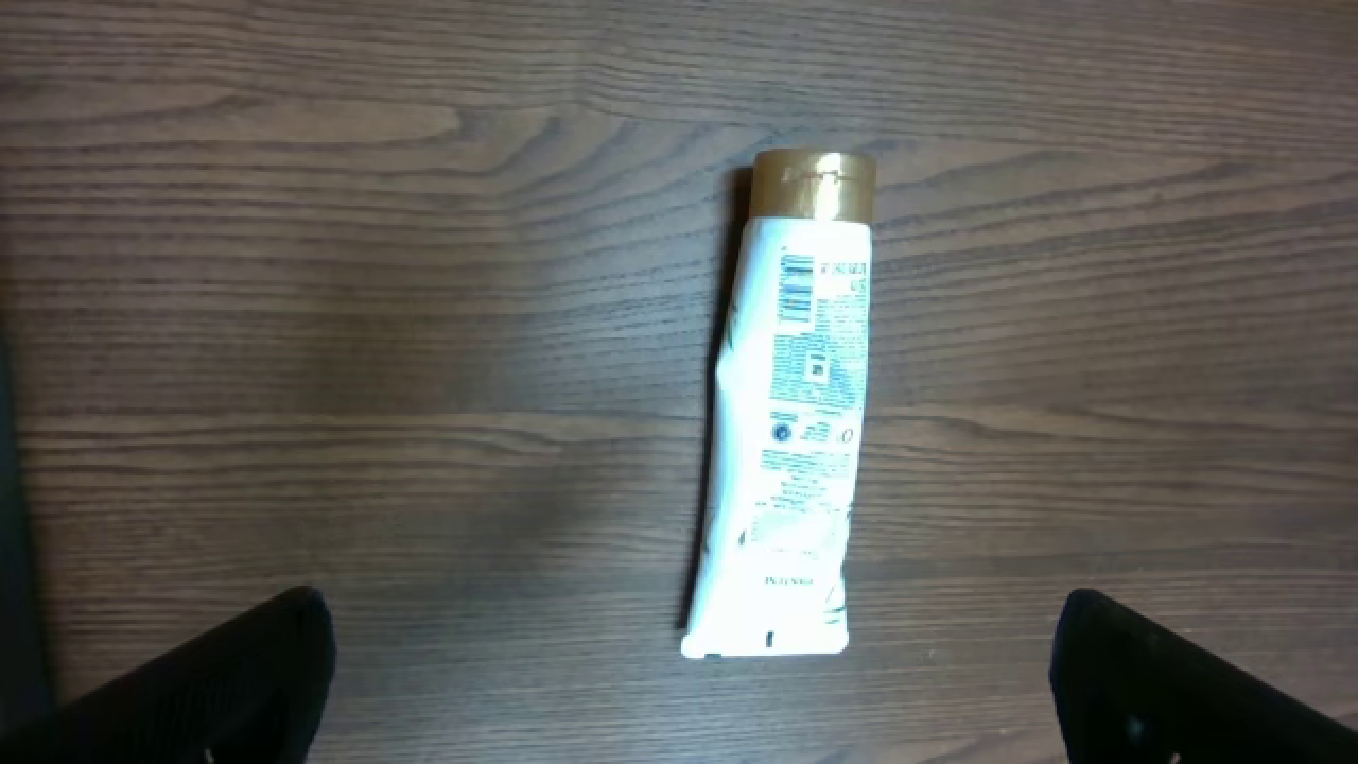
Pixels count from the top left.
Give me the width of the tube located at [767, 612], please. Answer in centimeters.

approx. 6 cm

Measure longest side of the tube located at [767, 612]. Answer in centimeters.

approx. 20 cm

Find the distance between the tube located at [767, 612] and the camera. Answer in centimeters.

approx. 29 cm

